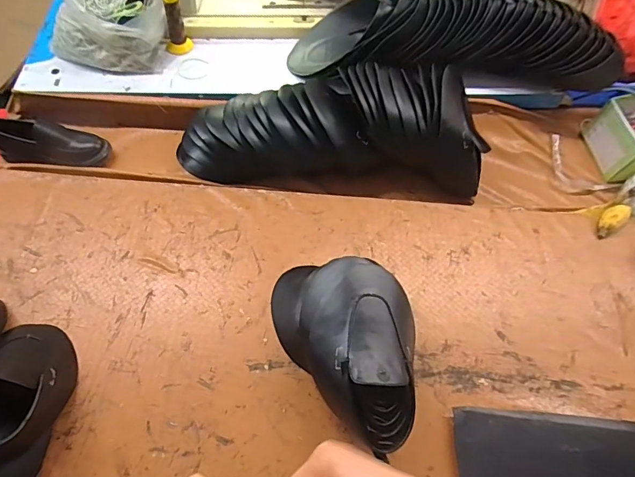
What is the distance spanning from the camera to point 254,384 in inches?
25.55

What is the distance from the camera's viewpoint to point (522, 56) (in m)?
0.928

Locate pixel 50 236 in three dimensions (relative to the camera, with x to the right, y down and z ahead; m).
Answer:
(-0.508, -0.004, 0.747)

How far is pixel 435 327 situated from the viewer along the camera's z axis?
0.729 metres

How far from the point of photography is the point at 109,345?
25.71 inches

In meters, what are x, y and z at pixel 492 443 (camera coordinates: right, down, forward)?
(0.246, 0.291, 0.612)

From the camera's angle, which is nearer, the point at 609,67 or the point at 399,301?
the point at 399,301

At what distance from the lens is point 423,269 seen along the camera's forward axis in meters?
0.788

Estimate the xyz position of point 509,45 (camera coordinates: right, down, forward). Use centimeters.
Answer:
(37.6, -38.2, 91.6)

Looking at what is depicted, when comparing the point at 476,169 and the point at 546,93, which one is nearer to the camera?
the point at 476,169

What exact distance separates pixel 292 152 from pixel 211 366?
43.0cm

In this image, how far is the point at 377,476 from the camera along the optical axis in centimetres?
29.1

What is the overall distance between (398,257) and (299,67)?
0.493 m

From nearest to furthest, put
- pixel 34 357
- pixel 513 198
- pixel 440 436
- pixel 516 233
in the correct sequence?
pixel 34 357, pixel 440 436, pixel 516 233, pixel 513 198

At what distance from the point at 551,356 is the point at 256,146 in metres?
0.624

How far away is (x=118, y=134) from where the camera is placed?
890 millimetres

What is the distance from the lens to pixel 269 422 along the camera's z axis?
24.34 inches

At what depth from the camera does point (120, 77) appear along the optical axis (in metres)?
0.913

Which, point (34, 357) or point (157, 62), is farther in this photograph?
point (157, 62)

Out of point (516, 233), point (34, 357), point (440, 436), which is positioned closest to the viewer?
point (34, 357)

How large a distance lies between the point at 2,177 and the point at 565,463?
111.1cm

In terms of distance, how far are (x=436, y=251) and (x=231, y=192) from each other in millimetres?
412

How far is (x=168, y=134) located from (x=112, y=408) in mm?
596
